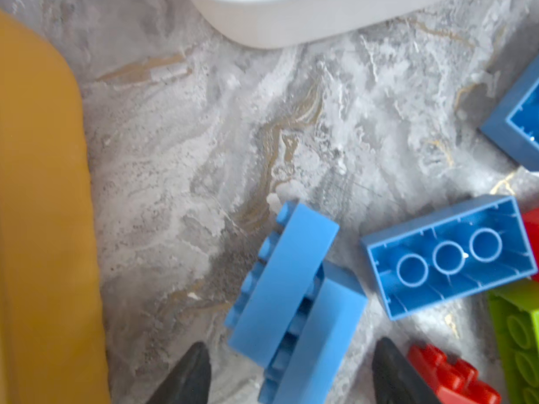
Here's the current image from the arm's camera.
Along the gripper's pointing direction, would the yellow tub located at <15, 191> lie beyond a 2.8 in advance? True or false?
false
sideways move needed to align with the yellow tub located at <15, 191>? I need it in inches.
left by 3.8
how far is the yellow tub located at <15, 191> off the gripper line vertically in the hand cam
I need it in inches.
up by 1.6
